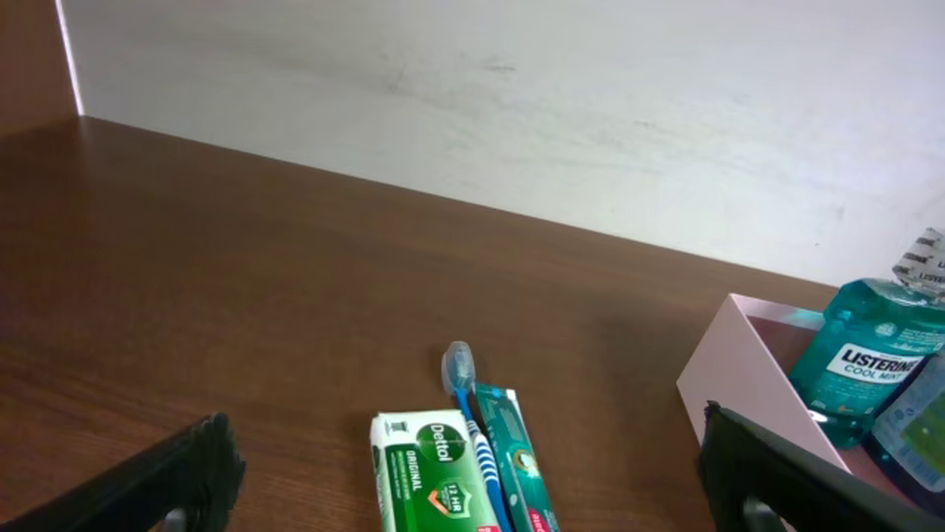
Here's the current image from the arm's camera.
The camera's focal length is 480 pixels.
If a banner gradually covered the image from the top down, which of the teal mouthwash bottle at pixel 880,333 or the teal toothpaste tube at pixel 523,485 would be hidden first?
the teal mouthwash bottle
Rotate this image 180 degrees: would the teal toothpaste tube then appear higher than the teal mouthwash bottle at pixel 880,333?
yes
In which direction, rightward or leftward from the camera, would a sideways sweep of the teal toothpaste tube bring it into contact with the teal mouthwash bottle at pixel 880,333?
rightward
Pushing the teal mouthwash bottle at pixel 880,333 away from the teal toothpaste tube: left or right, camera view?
right
